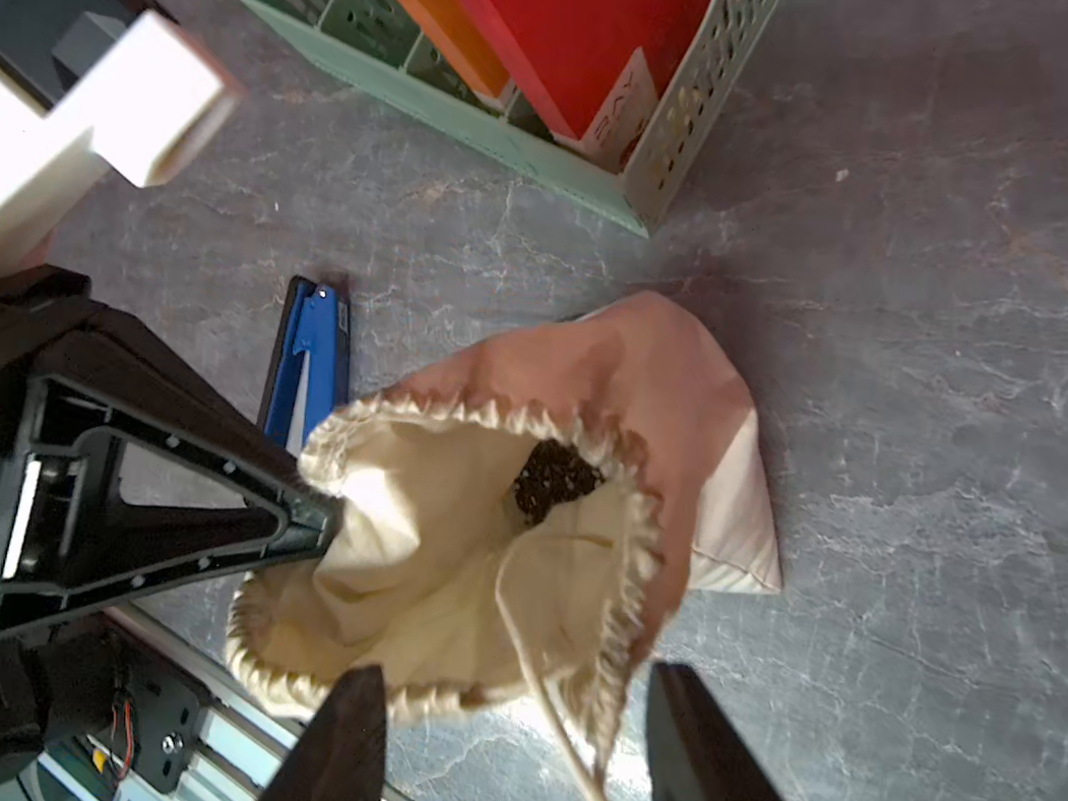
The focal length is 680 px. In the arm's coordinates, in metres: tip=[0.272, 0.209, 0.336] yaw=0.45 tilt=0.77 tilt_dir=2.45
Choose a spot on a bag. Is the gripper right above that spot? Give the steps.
Bag: at (413, 591)
Where the gripper would land: (592, 644)
Gap right in the picture ≈ -0.061 m
Gap up in the picture ≈ 0.002 m
Picture right, in the arm's axes = (cos(yaw), sin(yaw)) = (cos(0.45), sin(0.45)) = (0.900, 0.435)
Picture up, in the arm's axes = (-sin(yaw), cos(yaw)) = (-0.435, 0.900)
Move = gap right · picture right + gap up · picture up = -0.061 · (0.900, 0.435) + 0.002 · (-0.435, 0.900) = (-0.056, -0.025) m
New position = tip + move = (0.272, 0.209) + (-0.056, -0.025) = (0.216, 0.184) m
Distance to move = √((-0.056)² + (-0.025)²) = 0.061 m
Lined up (within 0.02 m)? 0.061 ≥ 0.02, so no
